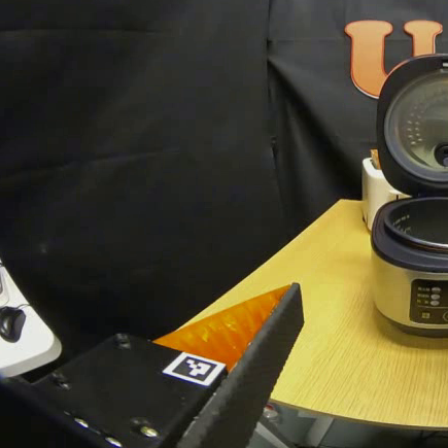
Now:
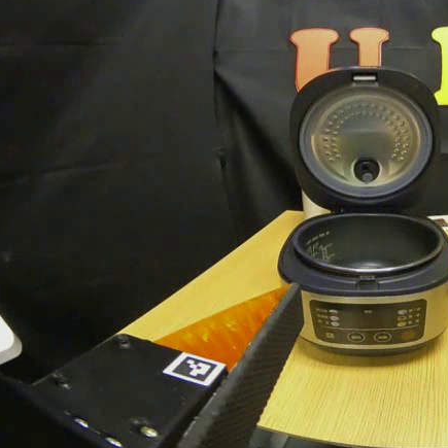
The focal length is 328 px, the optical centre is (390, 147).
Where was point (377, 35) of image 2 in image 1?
[431, 28]
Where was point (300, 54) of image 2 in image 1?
[354, 45]
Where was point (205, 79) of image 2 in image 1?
[258, 69]
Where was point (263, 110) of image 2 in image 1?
[318, 101]
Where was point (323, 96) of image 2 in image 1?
[411, 81]
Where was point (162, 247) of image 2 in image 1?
[210, 236]
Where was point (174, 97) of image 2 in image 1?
[228, 85]
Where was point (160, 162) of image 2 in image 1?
[212, 150]
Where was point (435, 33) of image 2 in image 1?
out of view
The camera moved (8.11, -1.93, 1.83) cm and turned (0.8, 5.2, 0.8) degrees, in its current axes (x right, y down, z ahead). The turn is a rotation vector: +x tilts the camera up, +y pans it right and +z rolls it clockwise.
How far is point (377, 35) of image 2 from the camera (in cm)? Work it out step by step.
In image 1: (431, 28)
Lens distortion: too large to triangulate
Depth by eye: about 101.9 cm
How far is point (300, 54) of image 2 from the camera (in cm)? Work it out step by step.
In image 1: (354, 45)
Lens distortion: too large to triangulate
Depth by eye: about 100.4 cm
